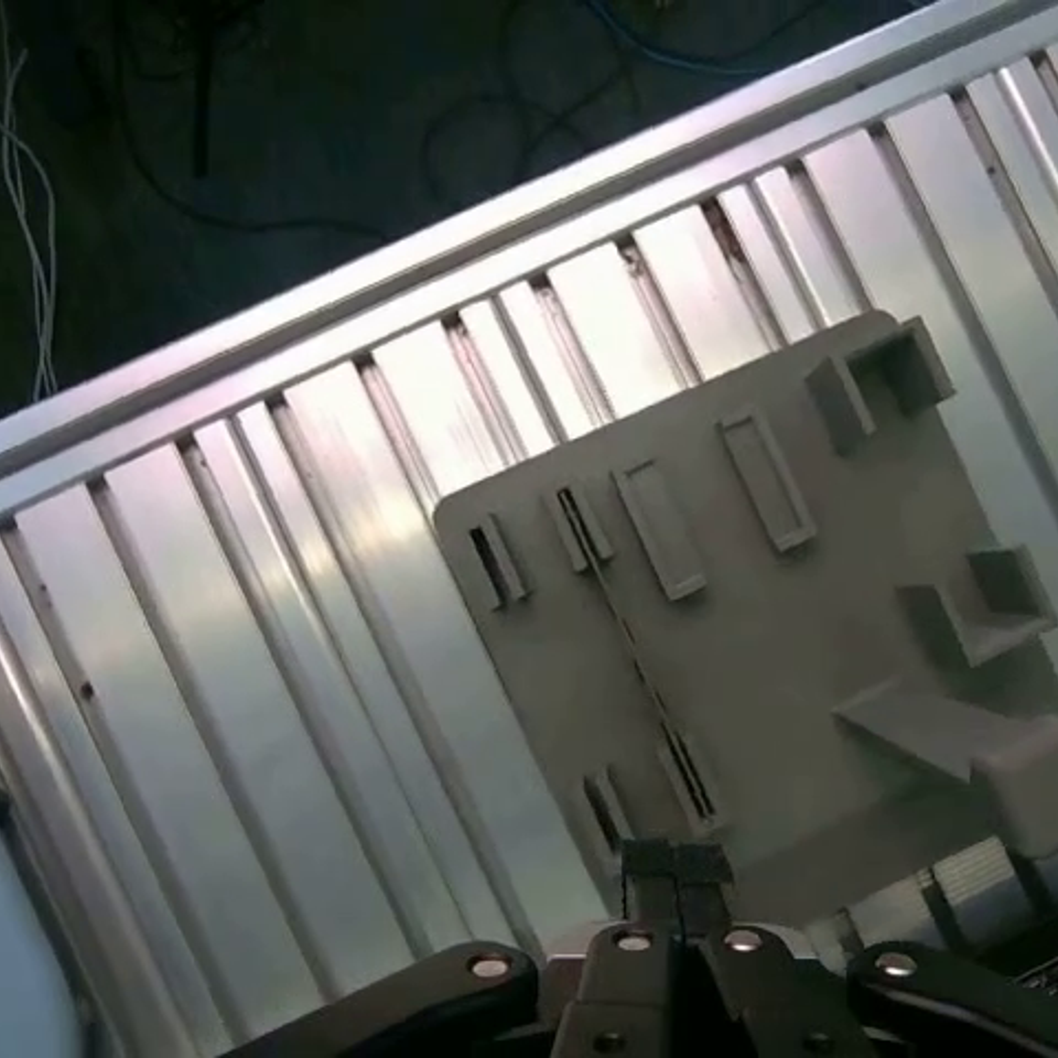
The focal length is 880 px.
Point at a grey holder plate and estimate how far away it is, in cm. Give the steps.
Position in the image: (838, 598)
Endpoints: (668, 397), (883, 890)
Size in the image = sqrt((883 - 668)^2 + (890 - 397)^2) = 538 px
Actual size ≈ 21.8 cm
Distance from the camera = focal length * actual size / size in the image = 880 * 21.8 / 538 = 35.7 cm
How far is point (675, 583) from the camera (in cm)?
34.2
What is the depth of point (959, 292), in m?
0.37
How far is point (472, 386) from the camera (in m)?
0.36
